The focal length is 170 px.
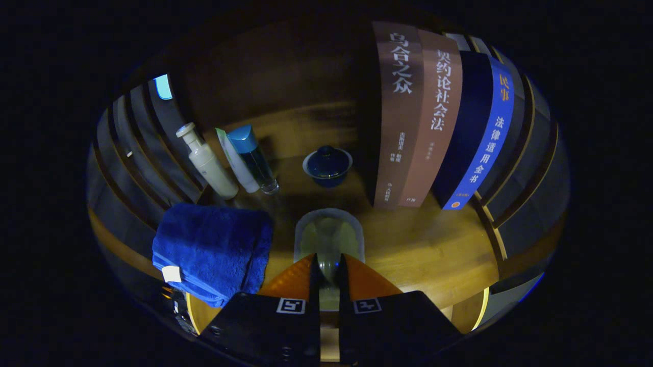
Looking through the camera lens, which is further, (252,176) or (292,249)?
(252,176)

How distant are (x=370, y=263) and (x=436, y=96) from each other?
0.212 metres

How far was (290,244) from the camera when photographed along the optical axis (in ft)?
0.686

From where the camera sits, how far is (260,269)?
17.3cm

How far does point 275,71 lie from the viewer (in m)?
0.195

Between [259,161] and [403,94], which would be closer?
[403,94]

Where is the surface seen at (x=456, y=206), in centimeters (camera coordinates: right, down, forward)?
(19.0, 2.7, 19.9)

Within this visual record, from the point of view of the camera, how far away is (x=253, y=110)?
10.02 inches

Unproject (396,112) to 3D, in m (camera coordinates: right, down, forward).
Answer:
(0.056, -0.076, 0.118)

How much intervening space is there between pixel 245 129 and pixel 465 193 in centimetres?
31.5

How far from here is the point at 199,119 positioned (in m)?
0.246

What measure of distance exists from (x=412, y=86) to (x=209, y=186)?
407 millimetres

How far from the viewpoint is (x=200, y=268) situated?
12.6 centimetres

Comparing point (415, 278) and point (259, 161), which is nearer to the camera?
point (415, 278)

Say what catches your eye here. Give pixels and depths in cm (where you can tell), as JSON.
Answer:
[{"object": "wooden countertop", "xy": [433, 250], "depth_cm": 17.3}, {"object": "white tube", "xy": [235, 160], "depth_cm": 22.7}, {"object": "dark blue lidded tea bowl", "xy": [327, 165], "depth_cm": 23.4}, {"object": "pale green cup", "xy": [329, 232]}, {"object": "cream pump bottle", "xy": [206, 163], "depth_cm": 21.5}, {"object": "folded blue towel", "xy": [214, 250], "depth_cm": 14.5}]

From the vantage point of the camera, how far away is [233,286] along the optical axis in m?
0.122

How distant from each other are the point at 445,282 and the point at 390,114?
0.223m

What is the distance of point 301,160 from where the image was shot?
0.335 metres
